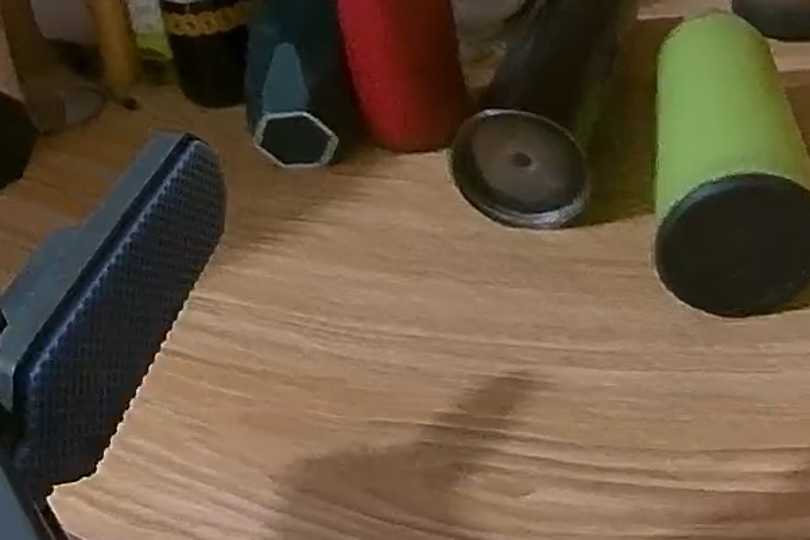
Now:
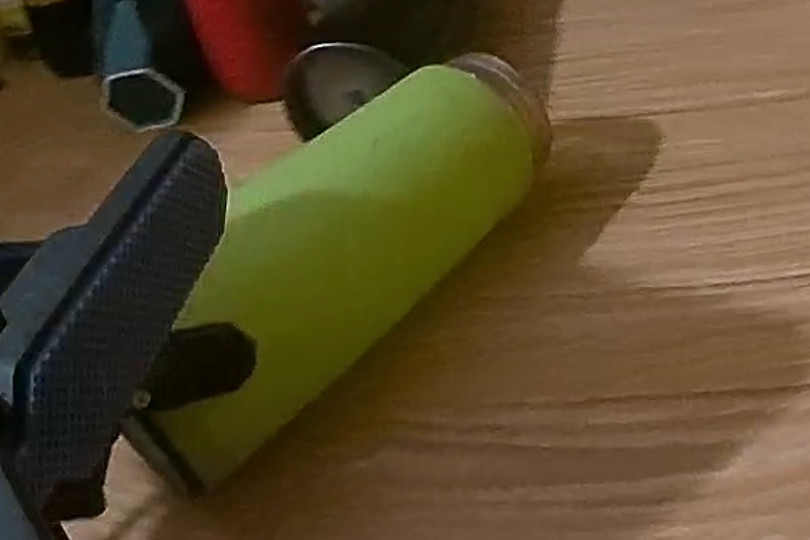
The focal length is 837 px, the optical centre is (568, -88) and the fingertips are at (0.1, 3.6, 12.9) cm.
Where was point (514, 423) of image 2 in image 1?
[663, 468]
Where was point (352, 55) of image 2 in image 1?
[519, 122]
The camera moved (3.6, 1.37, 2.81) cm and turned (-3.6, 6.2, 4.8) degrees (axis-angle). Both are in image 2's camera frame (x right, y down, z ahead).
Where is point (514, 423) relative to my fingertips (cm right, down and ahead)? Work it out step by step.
Same point in image 1: (663, 468)
Lens distortion: too large to triangulate
Depth ≈ 20.5 cm
Right of the camera ≈ -1.6 cm
Down from the camera ≈ 14.5 cm
From the fingertips = (right, down, depth) − fingertips = (-1.6, 14.5, 20.5) − (0.1, 3.6, 12.9) = (-1.7, 10.9, 7.6) cm
Between the fingers? no
